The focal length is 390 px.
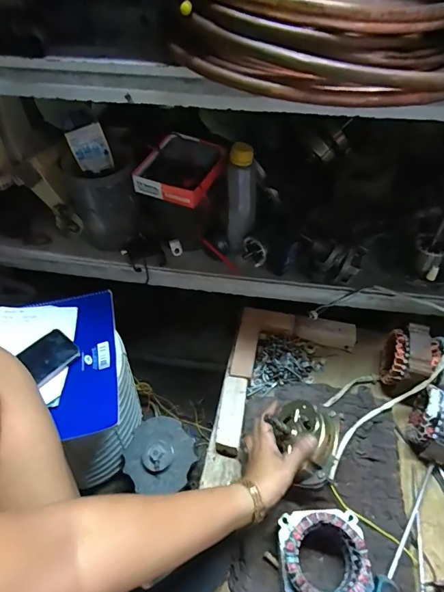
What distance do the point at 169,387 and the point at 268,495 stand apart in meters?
0.638

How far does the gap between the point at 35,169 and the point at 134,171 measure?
0.223m

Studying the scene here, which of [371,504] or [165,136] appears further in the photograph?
[165,136]

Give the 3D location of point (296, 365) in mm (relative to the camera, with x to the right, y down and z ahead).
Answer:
(139, 130, 730)

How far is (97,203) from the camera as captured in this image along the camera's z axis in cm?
72.4

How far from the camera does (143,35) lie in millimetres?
598

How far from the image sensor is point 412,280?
72.2cm

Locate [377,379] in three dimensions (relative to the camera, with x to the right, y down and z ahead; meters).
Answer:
(0.289, 0.156, 0.721)

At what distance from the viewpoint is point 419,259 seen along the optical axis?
73.4 centimetres

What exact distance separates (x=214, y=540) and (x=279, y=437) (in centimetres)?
19.7

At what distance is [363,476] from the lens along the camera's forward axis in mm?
598

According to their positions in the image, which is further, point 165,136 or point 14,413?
point 165,136

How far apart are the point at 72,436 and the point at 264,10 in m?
0.626

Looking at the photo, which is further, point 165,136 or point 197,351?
point 197,351

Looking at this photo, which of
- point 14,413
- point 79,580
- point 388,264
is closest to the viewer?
point 79,580

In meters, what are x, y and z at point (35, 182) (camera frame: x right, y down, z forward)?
(-0.376, -0.229, 0.780)

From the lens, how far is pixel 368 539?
550mm

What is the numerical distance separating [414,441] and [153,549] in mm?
450

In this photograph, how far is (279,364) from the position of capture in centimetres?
71.3

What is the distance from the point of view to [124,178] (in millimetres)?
689

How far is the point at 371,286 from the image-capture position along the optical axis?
2.458 ft

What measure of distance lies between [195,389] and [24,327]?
0.481 meters

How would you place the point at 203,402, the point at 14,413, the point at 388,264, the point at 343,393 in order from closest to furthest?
the point at 14,413 < the point at 343,393 < the point at 388,264 < the point at 203,402
